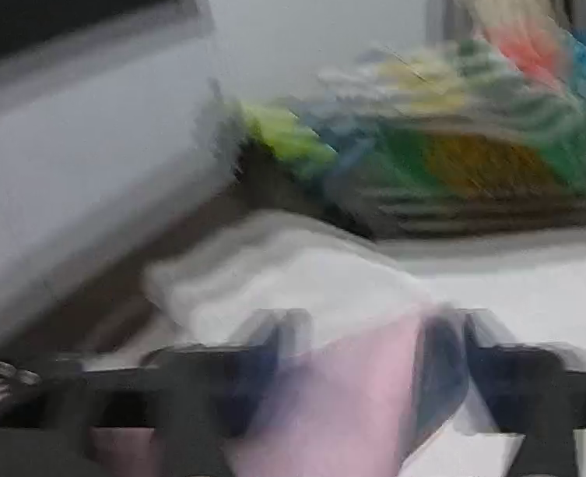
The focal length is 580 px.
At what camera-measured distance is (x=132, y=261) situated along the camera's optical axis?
0.80m

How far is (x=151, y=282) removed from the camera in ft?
2.39

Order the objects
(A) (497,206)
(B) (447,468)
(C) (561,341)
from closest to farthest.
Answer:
(B) (447,468) < (C) (561,341) < (A) (497,206)

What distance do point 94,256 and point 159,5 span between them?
73.59 inches

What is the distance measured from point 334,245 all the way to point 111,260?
0.38 m

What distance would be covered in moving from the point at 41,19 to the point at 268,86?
1281mm

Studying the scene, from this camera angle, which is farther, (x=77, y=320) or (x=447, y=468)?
(x=77, y=320)

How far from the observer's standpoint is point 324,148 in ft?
2.66

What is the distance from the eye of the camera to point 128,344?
0.61 m

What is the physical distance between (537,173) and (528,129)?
0.06m

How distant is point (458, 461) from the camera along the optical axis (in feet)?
1.18

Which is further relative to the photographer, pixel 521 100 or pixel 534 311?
pixel 521 100

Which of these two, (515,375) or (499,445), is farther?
(499,445)

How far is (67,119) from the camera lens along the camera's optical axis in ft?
6.90

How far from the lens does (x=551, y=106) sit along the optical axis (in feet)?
1.85

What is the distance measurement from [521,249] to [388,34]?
2.36m

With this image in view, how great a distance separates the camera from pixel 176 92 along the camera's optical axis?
250.0cm

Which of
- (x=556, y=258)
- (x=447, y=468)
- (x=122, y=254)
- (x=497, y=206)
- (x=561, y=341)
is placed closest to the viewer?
(x=447, y=468)

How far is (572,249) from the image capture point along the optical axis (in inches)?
20.67

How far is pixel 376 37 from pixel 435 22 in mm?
331

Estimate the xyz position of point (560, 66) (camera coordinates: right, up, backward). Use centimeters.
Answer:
(32.0, 20.5, -62.3)

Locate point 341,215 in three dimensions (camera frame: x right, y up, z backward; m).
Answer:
(0.063, 0.030, -0.761)

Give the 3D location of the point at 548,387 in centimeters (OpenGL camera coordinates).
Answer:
(3.7, -2.3, -7.9)
